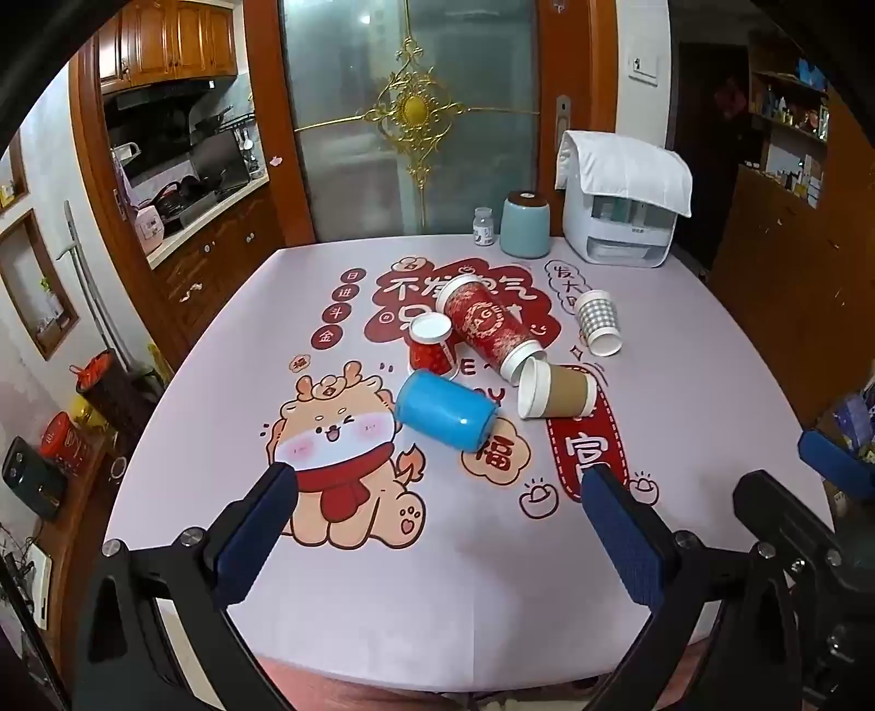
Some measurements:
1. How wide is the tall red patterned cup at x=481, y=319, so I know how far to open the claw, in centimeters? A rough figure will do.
about 7 centimetres
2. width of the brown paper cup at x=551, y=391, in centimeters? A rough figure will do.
about 6 centimetres
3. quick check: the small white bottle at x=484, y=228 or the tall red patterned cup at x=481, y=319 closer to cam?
the tall red patterned cup
